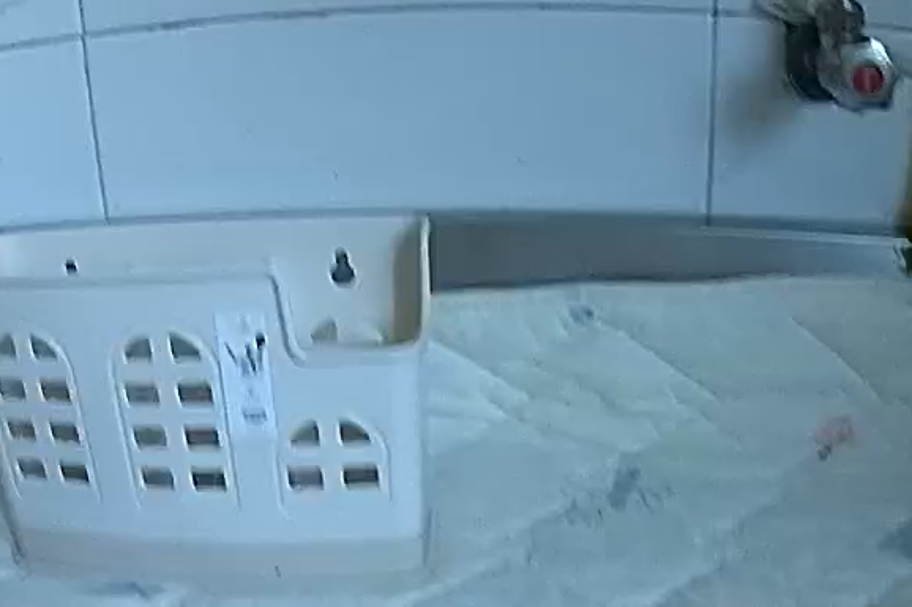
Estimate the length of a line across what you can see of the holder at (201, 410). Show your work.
Actual span ≈ 15.4 cm
Edge pixels: (188, 221), (188, 582)
Span in pixels = 582 - 221 = 361 px
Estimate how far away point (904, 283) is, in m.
0.44
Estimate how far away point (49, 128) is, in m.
0.51
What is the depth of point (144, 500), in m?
0.40
